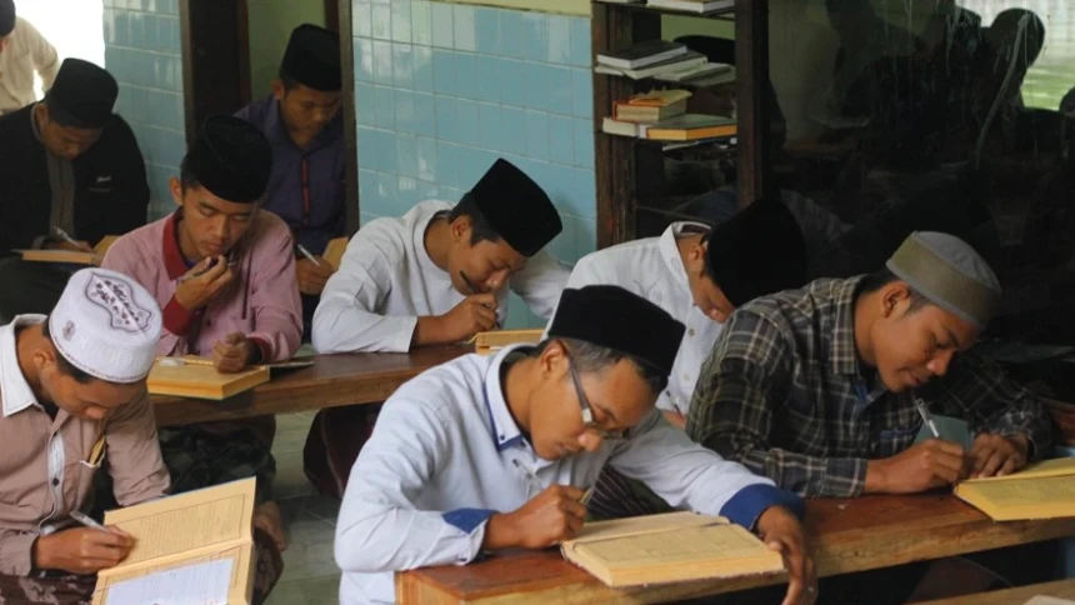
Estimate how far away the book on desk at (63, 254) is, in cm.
598.4
